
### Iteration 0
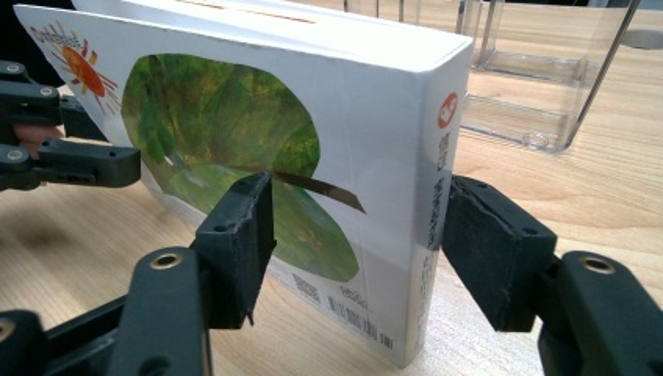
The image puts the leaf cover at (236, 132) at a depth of 3.7 inches.

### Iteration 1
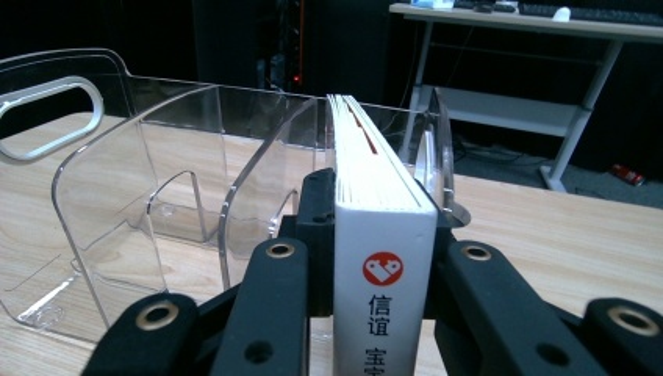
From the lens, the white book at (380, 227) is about 2.7 inches away.

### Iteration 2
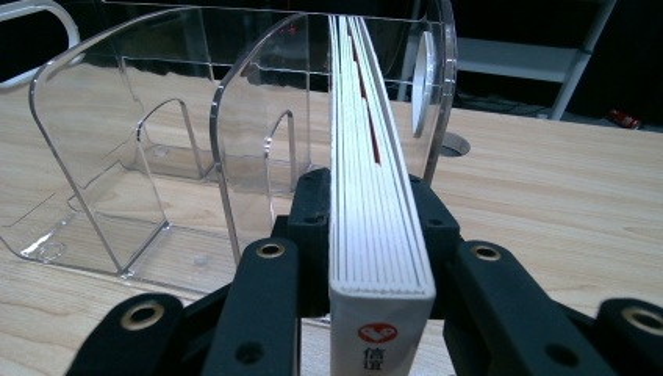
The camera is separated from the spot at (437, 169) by 12.0 inches.
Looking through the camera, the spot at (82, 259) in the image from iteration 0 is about 8.0 inches away.
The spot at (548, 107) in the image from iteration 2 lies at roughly 67.0 inches from the camera.

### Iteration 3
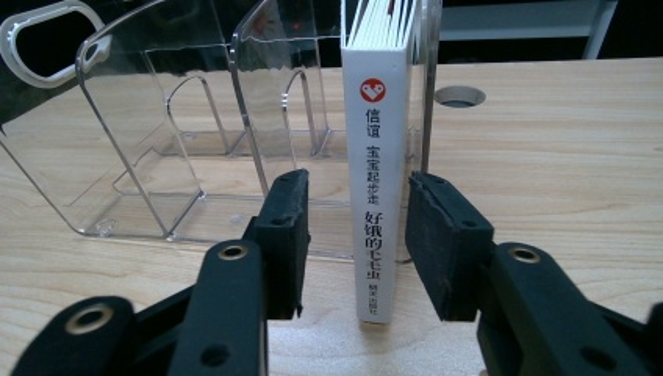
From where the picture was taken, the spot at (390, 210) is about 3.9 inches away.

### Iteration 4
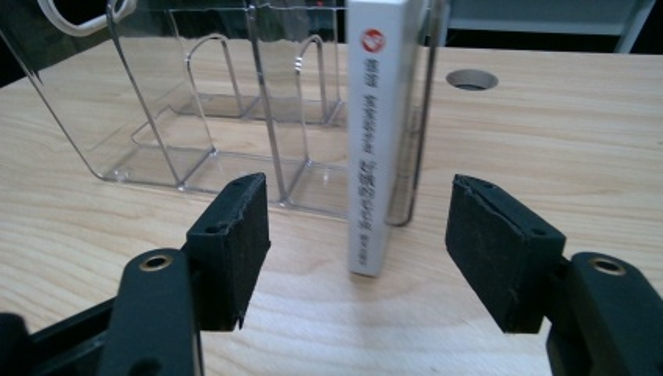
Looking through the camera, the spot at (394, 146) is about 5.1 inches away.
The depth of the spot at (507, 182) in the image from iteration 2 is 11.5 inches.
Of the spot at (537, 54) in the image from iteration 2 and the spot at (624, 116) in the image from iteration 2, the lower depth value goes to the spot at (537, 54) in the image from iteration 2.
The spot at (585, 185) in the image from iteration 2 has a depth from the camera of 11.5 inches.
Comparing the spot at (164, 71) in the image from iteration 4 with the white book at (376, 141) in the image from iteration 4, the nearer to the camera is the white book at (376, 141) in the image from iteration 4.
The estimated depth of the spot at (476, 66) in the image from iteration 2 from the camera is 64.1 inches.
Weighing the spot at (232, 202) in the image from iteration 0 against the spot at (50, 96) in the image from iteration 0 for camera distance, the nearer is the spot at (232, 202) in the image from iteration 0.
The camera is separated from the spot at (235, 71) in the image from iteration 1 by 52.6 inches.
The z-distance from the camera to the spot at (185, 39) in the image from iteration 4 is 8.8 inches.
